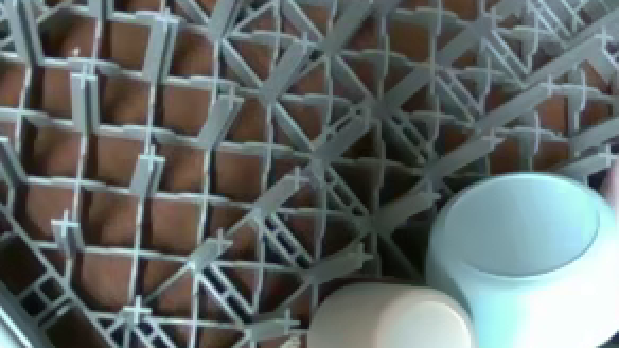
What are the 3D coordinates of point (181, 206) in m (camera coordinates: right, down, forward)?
(-0.081, 0.021, 0.424)

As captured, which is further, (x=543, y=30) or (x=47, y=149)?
(x=543, y=30)

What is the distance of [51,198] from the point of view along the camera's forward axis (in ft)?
1.323

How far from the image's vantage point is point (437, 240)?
40.3 cm

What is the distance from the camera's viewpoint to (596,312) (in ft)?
1.213

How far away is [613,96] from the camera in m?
0.539

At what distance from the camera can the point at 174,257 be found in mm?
410

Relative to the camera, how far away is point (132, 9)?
0.444 metres

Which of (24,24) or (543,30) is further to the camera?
(543,30)

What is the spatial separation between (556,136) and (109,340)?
340mm

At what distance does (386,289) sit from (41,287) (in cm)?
19.7

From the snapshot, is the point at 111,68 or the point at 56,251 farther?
the point at 111,68

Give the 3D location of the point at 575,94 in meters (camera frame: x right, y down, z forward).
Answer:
(0.191, -0.057, 0.527)

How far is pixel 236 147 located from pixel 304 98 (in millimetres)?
56

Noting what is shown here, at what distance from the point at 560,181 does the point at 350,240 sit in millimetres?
130

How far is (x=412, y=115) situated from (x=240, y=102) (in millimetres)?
121

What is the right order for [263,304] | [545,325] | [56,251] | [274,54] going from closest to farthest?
[545,325], [56,251], [263,304], [274,54]

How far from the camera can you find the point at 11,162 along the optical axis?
0.393 m

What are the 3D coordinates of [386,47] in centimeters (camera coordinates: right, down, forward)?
(5.1, -8.5, 48.5)

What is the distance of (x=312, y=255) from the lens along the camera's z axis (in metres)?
0.441

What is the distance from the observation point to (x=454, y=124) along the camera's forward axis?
1.610ft

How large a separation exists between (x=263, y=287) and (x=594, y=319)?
18.7cm

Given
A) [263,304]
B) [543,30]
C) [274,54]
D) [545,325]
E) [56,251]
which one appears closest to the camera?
[545,325]
